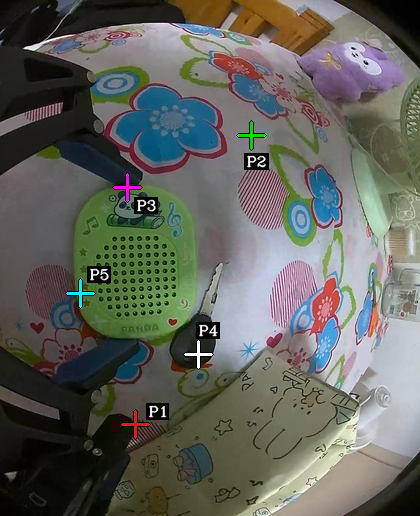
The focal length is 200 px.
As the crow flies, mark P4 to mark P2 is 18.5 centimetres.
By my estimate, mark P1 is 11.3 centimetres from the camera.
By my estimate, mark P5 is 9.8 centimetres from the camera.
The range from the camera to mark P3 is 10.7 centimetres.
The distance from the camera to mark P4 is 12.5 centimetres.
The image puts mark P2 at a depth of 14.8 centimetres.
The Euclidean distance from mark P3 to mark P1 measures 17.5 centimetres.
